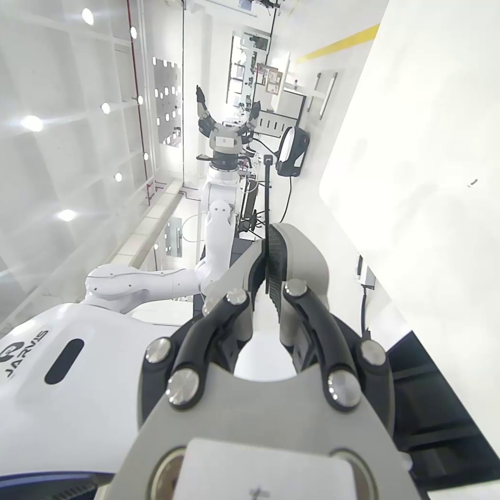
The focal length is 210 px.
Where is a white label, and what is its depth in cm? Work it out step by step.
Position in the image: (267, 473)
Endpoints: (180, 472), (353, 472)
Apparent size = 353 − 180 = 173 px
True size ≈ 3.6 cm
Distance = focal length × true size / apparent size = 210 × 3.6 / 173 = 4.4 cm
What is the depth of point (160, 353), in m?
0.071
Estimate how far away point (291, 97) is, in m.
3.182
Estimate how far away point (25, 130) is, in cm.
377.3
